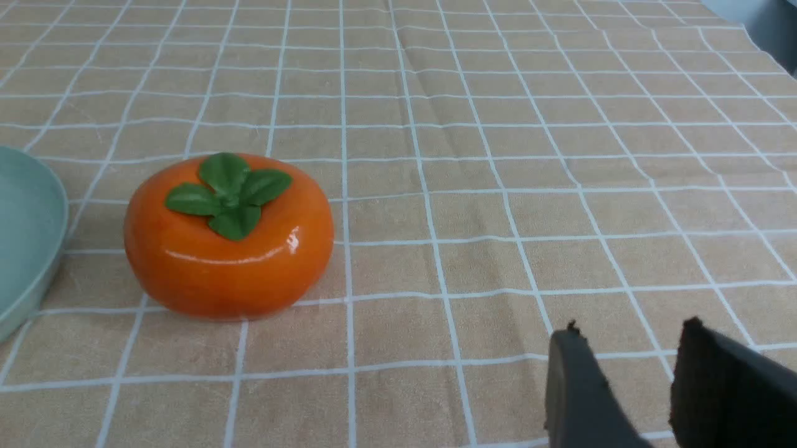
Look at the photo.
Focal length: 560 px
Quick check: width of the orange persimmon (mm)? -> 87
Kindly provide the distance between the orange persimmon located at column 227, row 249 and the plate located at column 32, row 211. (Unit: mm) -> 149
